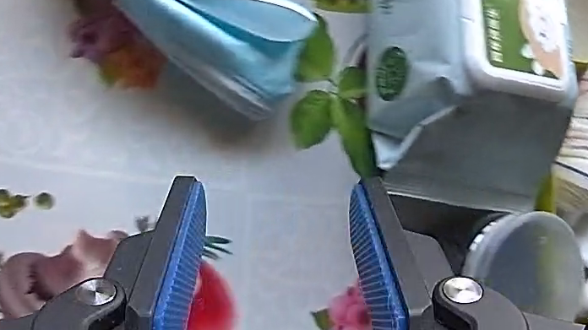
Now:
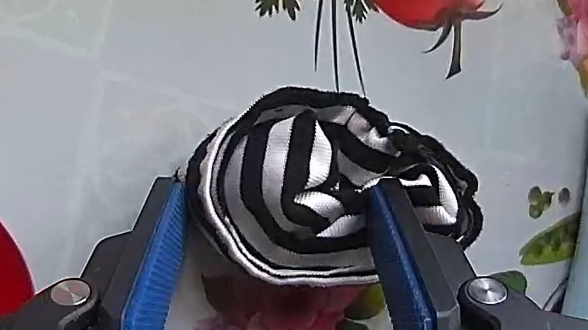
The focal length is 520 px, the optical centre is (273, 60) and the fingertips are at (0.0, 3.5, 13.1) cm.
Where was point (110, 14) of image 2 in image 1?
out of view
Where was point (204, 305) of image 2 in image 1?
[72, 14]
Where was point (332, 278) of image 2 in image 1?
out of view
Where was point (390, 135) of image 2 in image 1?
out of view
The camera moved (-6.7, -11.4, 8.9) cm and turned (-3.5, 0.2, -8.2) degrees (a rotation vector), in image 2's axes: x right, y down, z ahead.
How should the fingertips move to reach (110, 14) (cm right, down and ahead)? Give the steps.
Match in image 1: out of view, so can't triangulate
Depth by eye ≈ 13.2 cm
Right of the camera ≈ -4.3 cm
Down from the camera ≈ -1.2 cm
From the fingertips = (right, down, depth) - fingertips = (-4.3, -1.2, 13.2) - (0.0, 3.5, 13.1) = (-4.3, -4.7, 0.1) cm
Between the fingers? no
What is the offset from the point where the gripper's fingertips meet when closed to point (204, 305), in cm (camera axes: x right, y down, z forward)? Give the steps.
Match in image 1: (72, 14)
Lens distortion: too large to triangulate
Depth by eye ≈ 12.8 cm
Right of the camera ≈ -1.8 cm
Down from the camera ≈ 6.6 cm
From the fingertips = (right, down, depth) - fingertips = (-1.8, 6.6, 12.8) - (0.0, 3.5, 13.1) = (-1.8, 3.1, -0.3) cm
Between the fingers? no
